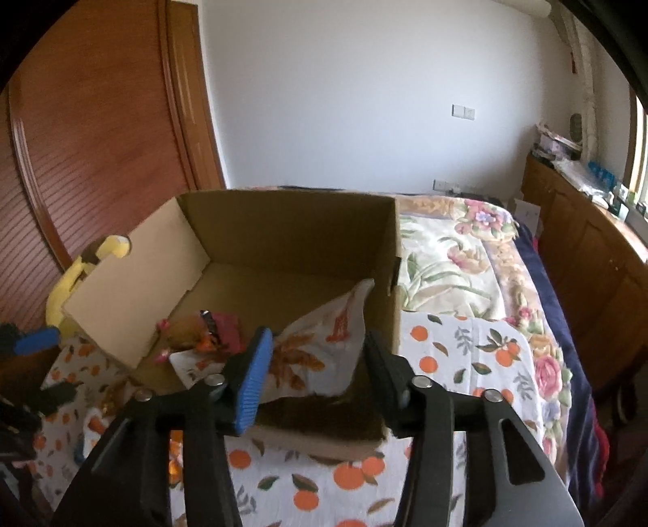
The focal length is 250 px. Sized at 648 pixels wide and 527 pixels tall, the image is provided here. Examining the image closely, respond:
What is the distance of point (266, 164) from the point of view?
193.6cm

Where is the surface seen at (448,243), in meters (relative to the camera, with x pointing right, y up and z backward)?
(0.474, 0.092, -0.815)

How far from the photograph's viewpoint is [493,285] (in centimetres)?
63.2

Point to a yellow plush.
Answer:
(81, 271)

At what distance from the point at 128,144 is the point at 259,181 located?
1483 millimetres

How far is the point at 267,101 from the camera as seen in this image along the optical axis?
61.53 inches

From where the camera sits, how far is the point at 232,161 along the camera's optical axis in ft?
6.488

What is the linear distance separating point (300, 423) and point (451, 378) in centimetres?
15.7

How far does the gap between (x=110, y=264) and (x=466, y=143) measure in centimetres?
197.7

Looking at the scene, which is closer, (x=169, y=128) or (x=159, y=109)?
(x=159, y=109)

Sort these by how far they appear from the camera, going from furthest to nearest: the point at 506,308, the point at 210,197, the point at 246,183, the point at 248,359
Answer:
the point at 246,183, the point at 506,308, the point at 210,197, the point at 248,359

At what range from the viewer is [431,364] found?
0.230m

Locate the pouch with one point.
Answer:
(324,345)

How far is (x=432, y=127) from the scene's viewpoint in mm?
1408

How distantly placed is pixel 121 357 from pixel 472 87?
2.059m

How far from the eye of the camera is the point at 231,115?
1.684m

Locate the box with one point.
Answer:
(388,243)

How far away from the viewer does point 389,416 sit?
70 millimetres

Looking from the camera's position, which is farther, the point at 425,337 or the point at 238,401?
the point at 425,337

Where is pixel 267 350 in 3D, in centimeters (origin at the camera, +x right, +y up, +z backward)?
(-2.2, -3.6, -10.6)
